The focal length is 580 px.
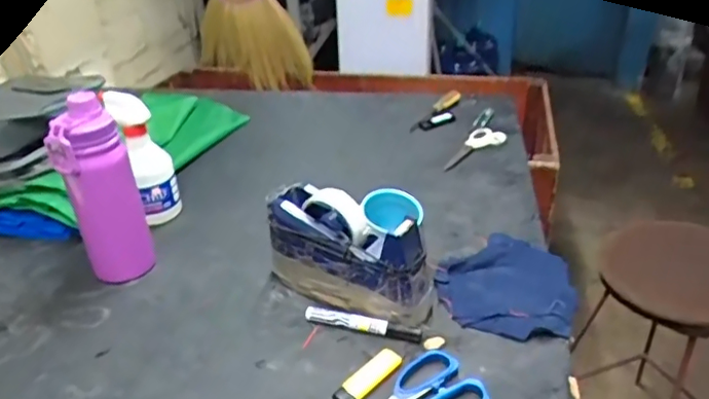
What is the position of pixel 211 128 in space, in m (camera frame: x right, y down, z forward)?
(-0.271, -0.135, 1.095)

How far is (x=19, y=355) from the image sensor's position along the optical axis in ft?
2.111

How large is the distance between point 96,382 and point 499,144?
0.736m

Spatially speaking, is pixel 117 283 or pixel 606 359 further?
pixel 606 359

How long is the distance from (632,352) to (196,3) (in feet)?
6.333

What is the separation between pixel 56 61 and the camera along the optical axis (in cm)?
146.5

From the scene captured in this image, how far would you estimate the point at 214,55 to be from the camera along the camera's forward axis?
2.025 meters

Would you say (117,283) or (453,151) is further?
(453,151)

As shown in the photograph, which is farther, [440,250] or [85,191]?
[440,250]

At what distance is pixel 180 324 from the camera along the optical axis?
2.191 ft

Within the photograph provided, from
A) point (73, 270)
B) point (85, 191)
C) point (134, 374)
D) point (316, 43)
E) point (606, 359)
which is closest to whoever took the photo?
point (134, 374)

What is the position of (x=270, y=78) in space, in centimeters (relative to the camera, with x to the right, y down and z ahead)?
(-28.0, -40.4, 194.0)

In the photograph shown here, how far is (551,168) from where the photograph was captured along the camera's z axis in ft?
4.366

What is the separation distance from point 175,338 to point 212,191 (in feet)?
0.954

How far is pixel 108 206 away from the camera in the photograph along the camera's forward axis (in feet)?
2.298

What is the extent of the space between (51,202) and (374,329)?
50.1 cm

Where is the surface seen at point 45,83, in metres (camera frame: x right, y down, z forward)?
(-0.566, -0.212, 1.063)

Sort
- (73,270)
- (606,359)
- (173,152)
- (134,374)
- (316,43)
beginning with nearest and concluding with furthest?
(134,374) → (73,270) → (173,152) → (606,359) → (316,43)

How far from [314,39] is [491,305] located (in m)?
1.865

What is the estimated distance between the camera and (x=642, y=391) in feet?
4.994

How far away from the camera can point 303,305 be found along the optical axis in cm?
68.2

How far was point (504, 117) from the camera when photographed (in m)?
1.160

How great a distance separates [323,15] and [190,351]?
201.3cm
